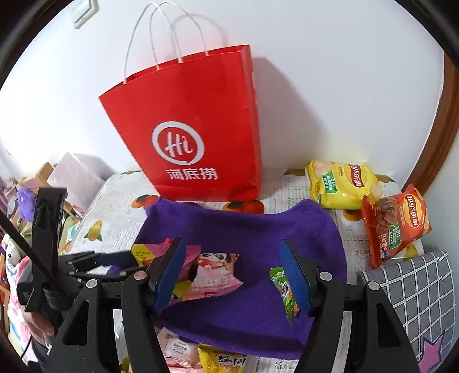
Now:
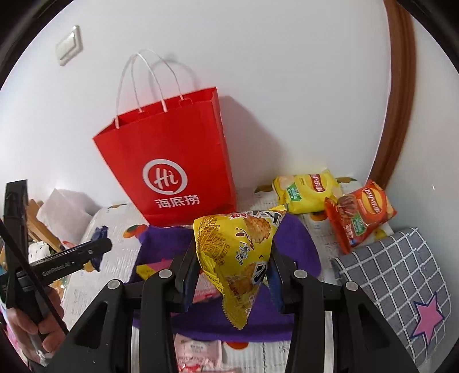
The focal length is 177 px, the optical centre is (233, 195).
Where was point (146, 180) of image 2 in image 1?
[156, 146]
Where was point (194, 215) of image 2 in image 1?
[210, 191]
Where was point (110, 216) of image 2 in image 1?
[121, 183]
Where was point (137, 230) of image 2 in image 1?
[146, 201]
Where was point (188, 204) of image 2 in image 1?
[204, 179]
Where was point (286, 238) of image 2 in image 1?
[313, 236]
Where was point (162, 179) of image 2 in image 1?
[174, 146]
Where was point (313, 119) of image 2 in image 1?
[361, 101]
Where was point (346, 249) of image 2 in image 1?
[376, 262]
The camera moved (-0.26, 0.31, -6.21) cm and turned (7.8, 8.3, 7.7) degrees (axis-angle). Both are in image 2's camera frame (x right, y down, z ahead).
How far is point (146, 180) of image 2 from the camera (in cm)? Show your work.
Match in image 1: (156, 146)
Lens distortion: too large to triangulate
Depth ≈ 30.5 cm
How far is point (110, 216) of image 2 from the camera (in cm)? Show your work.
Match in image 1: (121, 183)
Lens distortion: too large to triangulate
Depth ≈ 47.2 cm
